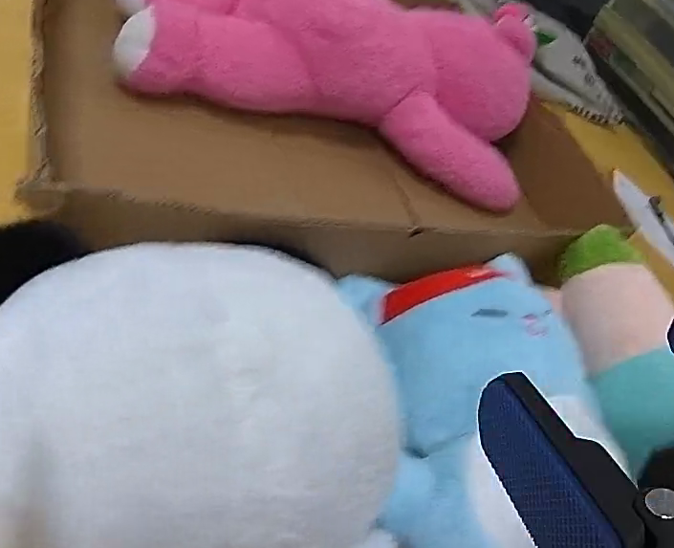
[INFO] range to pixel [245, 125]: 414 millimeters
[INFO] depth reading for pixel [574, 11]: 1069 millimeters
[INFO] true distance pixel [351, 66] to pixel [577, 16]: 900 millimeters
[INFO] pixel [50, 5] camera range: 405 millimeters
